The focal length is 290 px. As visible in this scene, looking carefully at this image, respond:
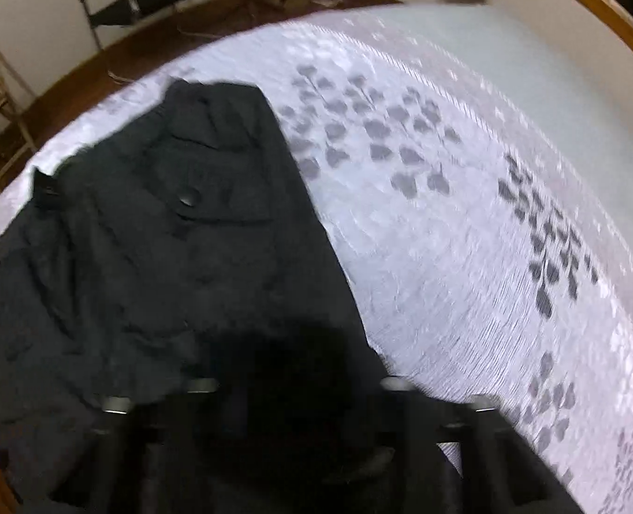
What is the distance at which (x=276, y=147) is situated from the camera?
7.60 inches

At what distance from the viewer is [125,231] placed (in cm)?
14.5

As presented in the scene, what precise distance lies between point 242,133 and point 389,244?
132mm

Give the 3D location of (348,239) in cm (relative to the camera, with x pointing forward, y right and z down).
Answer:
(17.2, 1.9, -1.1)

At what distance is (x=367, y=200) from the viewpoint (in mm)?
186

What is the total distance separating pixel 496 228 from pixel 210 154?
223mm

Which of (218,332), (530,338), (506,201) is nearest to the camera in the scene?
(218,332)

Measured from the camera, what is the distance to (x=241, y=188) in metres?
0.179

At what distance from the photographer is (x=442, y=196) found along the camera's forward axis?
0.640ft

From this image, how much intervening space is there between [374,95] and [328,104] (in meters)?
0.050

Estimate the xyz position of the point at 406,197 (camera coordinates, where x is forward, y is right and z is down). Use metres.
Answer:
(0.191, 0.064, -0.041)

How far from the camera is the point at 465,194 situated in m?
0.199

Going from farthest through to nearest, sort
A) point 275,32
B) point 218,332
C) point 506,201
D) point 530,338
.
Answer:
point 275,32
point 506,201
point 530,338
point 218,332

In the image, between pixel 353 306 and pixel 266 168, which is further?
pixel 266 168

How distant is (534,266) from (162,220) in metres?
0.273

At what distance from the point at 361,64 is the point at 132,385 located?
1.139ft

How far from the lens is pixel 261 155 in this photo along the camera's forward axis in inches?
7.52

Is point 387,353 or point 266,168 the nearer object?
point 387,353

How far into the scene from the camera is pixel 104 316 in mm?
125

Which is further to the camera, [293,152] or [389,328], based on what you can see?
[293,152]

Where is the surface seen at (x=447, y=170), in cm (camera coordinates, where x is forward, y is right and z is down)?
(20.7, 10.6, -6.9)

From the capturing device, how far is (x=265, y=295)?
0.150 m

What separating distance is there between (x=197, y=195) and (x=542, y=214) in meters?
0.293
